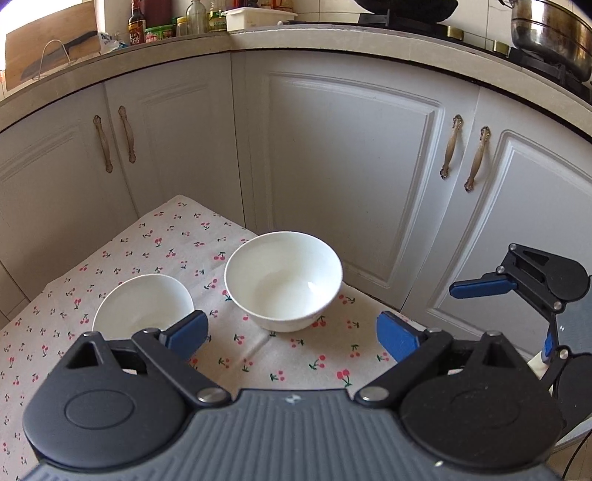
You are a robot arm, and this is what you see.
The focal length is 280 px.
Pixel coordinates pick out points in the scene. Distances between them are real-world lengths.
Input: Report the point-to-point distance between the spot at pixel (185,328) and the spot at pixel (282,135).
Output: 0.684 m
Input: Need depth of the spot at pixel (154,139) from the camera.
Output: 0.574 m
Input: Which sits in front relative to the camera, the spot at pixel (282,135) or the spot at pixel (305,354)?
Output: the spot at pixel (305,354)
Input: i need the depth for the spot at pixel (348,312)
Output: 0.281 m
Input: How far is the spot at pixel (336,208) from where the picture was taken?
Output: 0.740 m
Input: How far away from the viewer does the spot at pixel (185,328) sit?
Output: 0.112 m
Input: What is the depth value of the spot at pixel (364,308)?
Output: 0.284 m
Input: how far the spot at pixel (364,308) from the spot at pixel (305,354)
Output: 0.082 m
